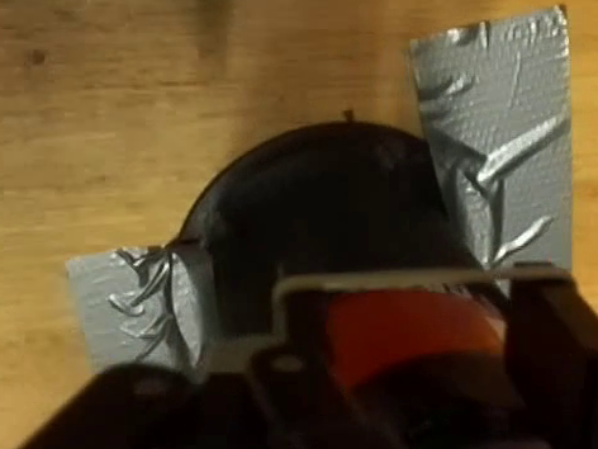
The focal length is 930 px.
[INFO] point (x=316, y=32) z-depth: 26.4 centimetres
[INFO] point (x=39, y=378) z-depth: 30.5 centimetres
[INFO] point (x=12, y=369) z-depth: 30.1 centimetres
[INFO] point (x=530, y=102) z-depth: 28.9 centimetres
[INFO] point (x=117, y=128) z-depth: 26.7 centimetres
